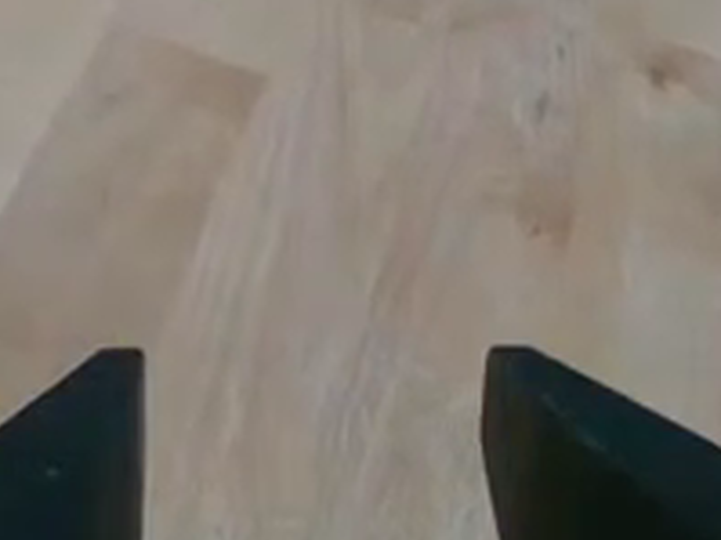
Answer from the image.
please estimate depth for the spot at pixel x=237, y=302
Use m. 0.283 m from the camera.
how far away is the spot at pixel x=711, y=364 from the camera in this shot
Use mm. 312 mm, roughly.
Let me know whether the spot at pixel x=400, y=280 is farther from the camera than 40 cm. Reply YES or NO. NO
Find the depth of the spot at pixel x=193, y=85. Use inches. Approximately 12.7 in.
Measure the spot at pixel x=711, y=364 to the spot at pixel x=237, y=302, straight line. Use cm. Just about 12.2 cm.
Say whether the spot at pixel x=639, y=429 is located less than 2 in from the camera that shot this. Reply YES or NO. NO
